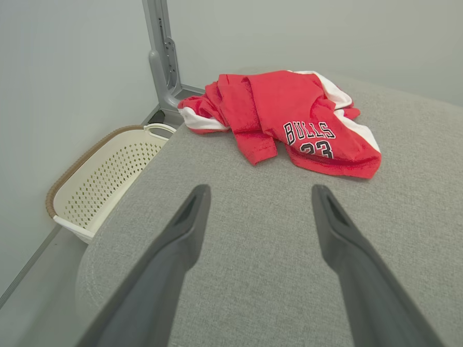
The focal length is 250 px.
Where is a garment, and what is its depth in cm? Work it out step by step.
Location: (288, 107)
Edges: (179, 104), (369, 129)
Span in the image = sqrt((369 - 179)**2 + (129 - 104)**2) = 192 px
Real span ~ 25.3 cm
Distance from the camera = focal length * real span / span in the image = 250 * 25.3 / 192 = 32.9 cm
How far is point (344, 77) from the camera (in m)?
0.472
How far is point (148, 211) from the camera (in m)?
0.265
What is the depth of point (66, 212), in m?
0.514
